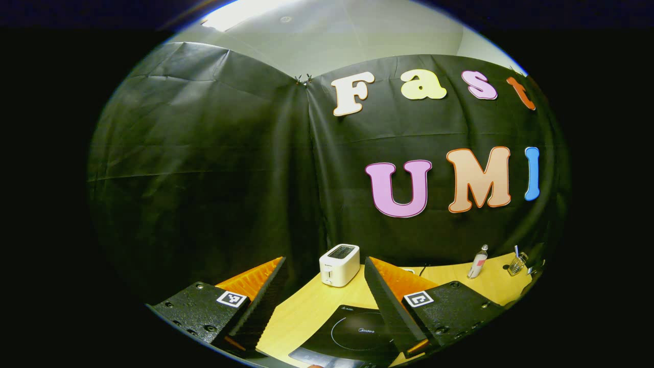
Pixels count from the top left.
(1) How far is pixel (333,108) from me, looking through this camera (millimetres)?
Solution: 914 millimetres
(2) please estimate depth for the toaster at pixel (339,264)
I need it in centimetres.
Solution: 57.1 centimetres
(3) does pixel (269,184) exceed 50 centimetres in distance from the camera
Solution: yep
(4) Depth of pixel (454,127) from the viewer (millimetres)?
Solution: 534 millimetres
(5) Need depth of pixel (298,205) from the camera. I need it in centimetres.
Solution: 82.8 centimetres
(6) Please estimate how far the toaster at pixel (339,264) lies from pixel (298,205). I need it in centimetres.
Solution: 39.8 centimetres
